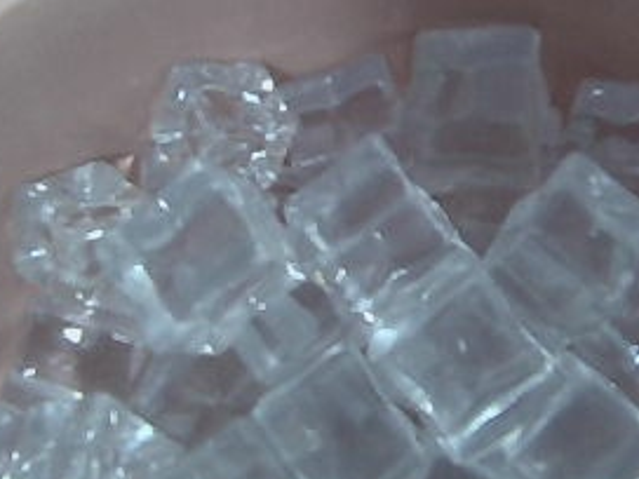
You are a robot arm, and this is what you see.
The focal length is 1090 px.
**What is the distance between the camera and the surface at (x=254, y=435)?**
18.4 cm.

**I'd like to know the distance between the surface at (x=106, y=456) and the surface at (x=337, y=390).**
4.0 cm.

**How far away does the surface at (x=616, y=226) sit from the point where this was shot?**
18.2 cm.

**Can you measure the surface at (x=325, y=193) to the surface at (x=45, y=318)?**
5.3 cm.

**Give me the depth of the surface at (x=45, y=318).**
19.3 cm.

